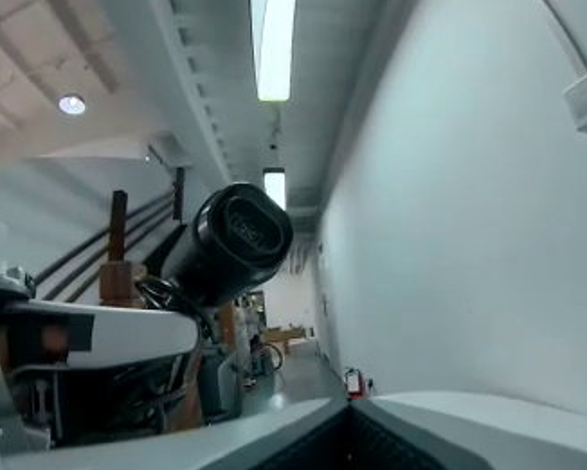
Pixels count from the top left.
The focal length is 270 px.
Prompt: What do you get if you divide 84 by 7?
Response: Dividing 84 by 7 gives 12.

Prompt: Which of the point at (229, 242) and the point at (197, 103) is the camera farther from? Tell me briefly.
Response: The point at (197, 103) sits farther back.

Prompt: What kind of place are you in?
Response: An indoor workshop-like space

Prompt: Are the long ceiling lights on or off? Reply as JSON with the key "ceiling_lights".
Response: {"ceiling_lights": "on"}

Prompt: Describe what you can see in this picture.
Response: A black cylindrical object with a rounded end sits near the middle, with wooden posts and white and black equipment to the left, a long plain wall to the right and lights overhead.

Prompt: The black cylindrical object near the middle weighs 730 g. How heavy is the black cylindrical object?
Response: 730 g

